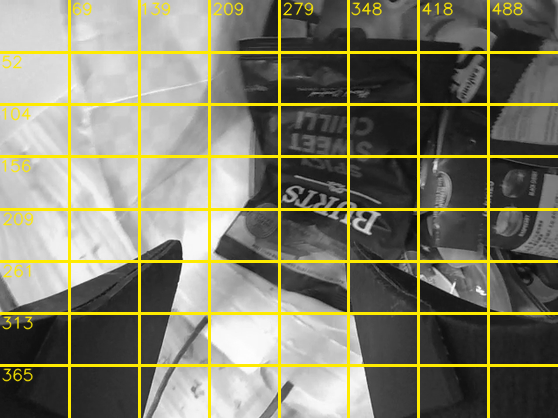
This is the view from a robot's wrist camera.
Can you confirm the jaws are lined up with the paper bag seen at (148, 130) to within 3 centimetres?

no

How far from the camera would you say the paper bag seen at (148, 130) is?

About 19.5 centimetres.

